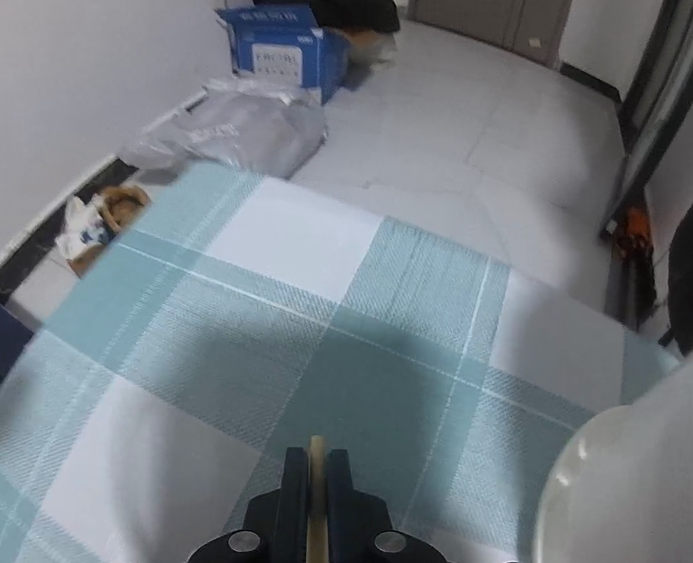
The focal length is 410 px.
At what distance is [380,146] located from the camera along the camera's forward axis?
101.3 centimetres

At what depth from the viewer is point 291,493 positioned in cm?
8.8

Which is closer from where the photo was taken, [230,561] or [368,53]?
[230,561]

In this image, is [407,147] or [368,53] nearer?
[407,147]

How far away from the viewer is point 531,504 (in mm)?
119

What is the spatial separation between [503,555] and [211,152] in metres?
0.781

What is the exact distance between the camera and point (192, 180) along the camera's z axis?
0.212 m

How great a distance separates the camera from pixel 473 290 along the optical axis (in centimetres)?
17.4

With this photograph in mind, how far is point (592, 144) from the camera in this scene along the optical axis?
4.006 ft

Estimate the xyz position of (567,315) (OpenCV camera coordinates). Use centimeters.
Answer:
(10.4, 1.2, 17.1)

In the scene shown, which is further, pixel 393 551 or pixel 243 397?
pixel 243 397

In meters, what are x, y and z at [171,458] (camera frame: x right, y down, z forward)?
(-0.061, 0.060, 0.121)

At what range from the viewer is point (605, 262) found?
834 mm

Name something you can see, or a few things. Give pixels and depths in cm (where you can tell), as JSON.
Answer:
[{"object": "teal-and-white checked tablecloth", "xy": [189, 328], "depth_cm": 15.4}, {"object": "pale wooden chopstick", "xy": [318, 531]}]

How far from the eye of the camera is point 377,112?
1.137m

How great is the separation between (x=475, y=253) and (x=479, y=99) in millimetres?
1344

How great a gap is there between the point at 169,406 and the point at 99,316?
0.058 meters

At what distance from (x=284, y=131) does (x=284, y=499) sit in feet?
2.734
